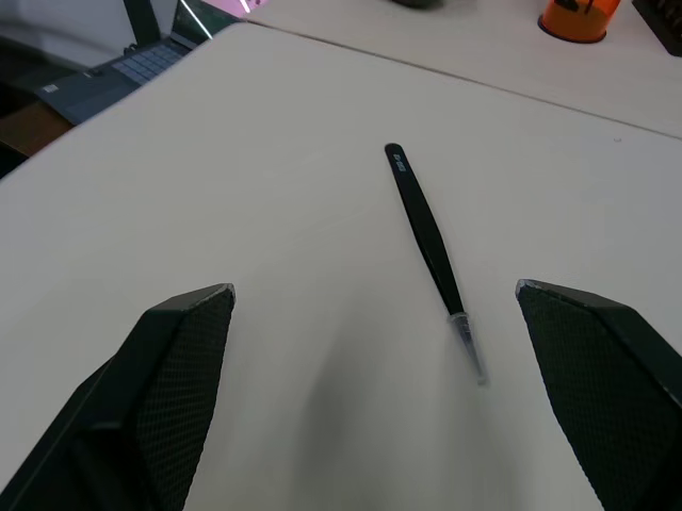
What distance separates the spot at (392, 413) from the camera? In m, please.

0.124 m

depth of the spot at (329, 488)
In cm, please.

10.9 cm

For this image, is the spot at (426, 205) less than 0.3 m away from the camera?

yes

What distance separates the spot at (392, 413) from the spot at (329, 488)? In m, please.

0.027 m

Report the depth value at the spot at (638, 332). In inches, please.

2.6 in

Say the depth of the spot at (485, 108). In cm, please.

24.0 cm

